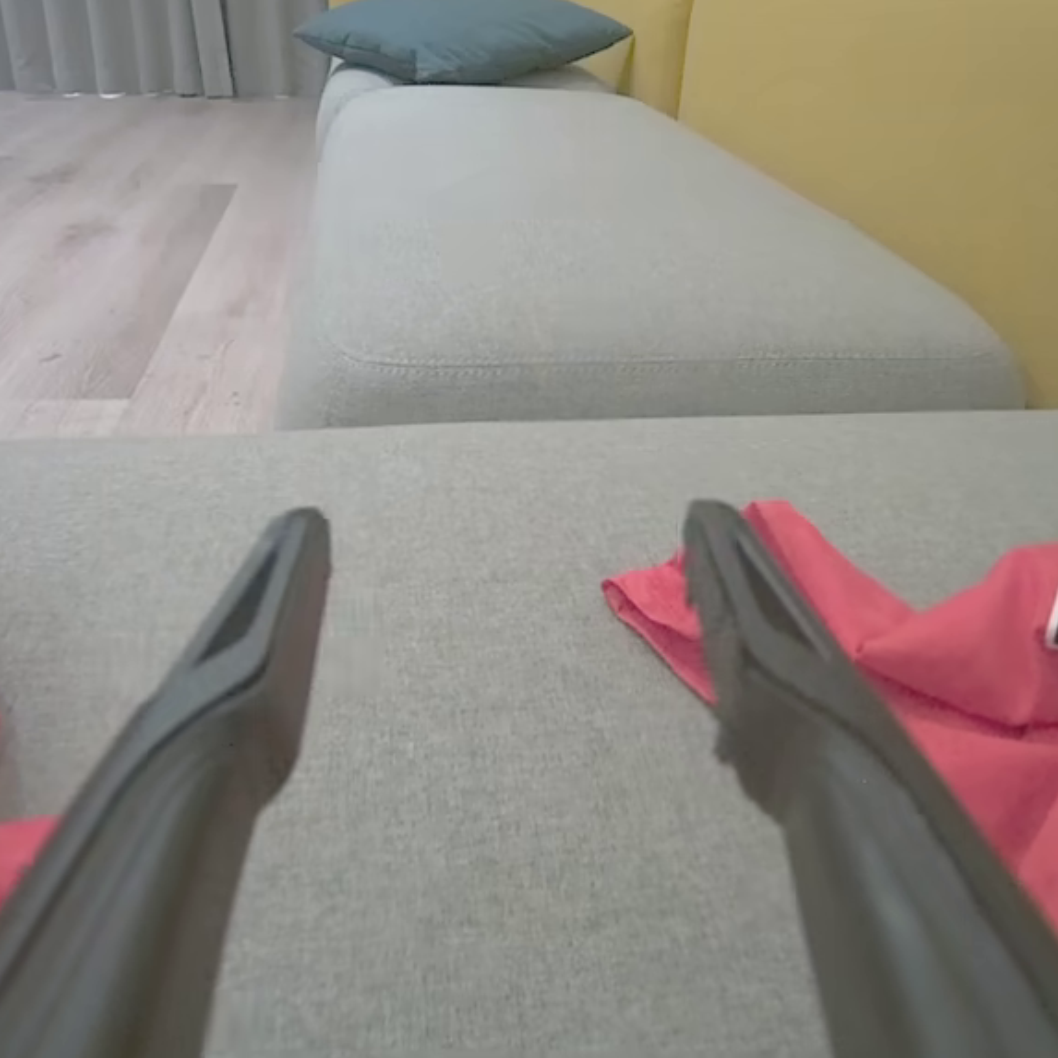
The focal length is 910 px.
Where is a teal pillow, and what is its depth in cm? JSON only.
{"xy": [447, 34], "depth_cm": 159.6}
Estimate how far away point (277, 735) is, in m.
0.086
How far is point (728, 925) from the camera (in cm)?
21.9
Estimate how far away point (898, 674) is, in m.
0.253
